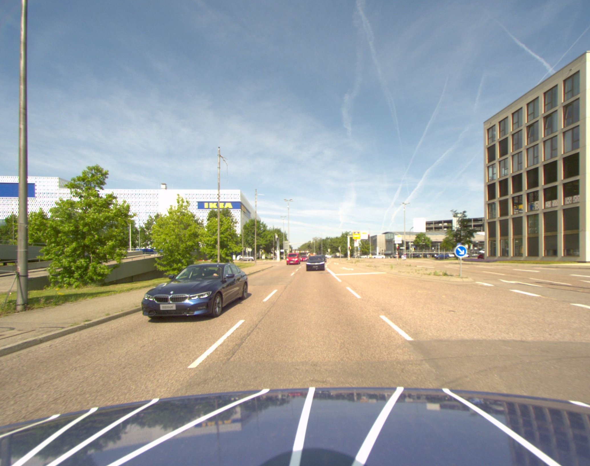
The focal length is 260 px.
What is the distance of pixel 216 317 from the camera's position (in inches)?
273

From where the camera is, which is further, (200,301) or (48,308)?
(48,308)

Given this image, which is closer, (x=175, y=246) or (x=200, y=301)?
(x=200, y=301)

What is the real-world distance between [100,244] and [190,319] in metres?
13.1

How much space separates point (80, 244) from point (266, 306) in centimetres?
1196

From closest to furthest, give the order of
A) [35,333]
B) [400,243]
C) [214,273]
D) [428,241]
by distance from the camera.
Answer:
[35,333] < [214,273] < [400,243] < [428,241]

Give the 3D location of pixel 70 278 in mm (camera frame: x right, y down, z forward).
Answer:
(-12132, 2537, 14997)

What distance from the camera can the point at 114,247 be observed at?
15.1 metres

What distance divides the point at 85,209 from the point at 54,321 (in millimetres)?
10284

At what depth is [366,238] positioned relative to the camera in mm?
61923

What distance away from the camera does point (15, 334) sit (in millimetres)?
6071

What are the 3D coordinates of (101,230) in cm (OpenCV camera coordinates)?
(-1023, -5, 1482)

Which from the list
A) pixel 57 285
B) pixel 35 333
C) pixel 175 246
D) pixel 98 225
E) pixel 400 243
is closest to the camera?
pixel 35 333

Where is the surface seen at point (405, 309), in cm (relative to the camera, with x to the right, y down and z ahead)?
(348, 238, 765)

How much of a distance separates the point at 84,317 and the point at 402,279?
15.8 metres

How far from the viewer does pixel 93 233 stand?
14.6 metres

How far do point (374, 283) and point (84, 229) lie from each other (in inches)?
626

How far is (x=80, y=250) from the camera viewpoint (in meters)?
14.5

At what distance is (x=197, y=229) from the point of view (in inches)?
1019

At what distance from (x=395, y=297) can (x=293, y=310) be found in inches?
174

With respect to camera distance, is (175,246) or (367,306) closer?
(367,306)

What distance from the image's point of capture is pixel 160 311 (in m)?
6.39

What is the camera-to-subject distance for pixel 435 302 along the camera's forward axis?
8660 millimetres
